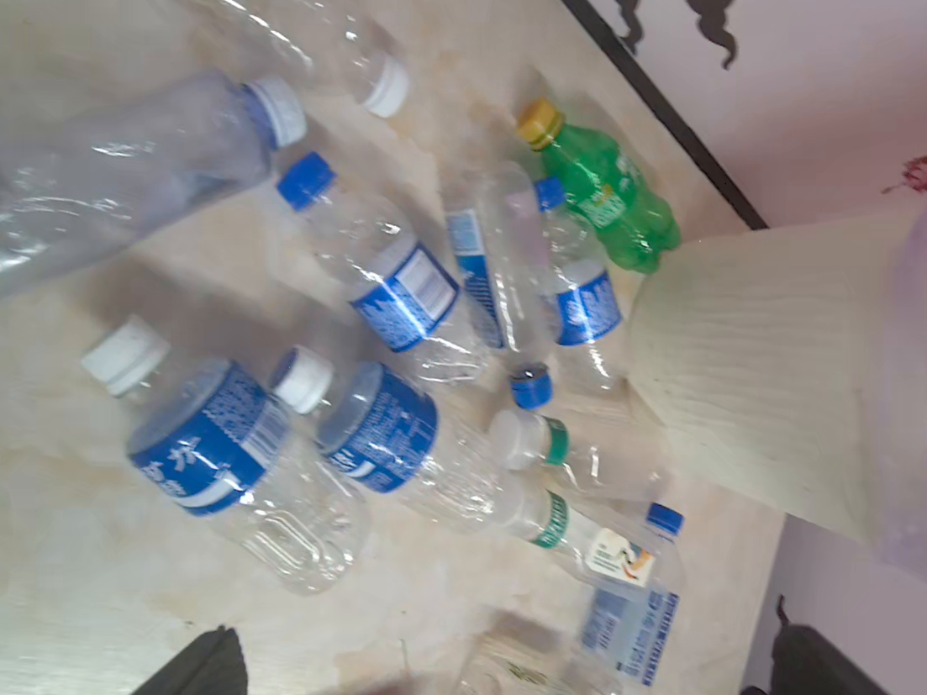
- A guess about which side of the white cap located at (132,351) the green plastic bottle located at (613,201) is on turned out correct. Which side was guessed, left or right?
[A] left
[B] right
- B
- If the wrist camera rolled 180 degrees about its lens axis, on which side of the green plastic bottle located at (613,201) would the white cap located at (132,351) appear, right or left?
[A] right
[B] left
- A
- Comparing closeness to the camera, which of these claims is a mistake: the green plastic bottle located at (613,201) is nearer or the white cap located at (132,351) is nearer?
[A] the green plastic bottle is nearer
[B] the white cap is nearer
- A
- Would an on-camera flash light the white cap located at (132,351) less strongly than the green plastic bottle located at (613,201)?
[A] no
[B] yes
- A
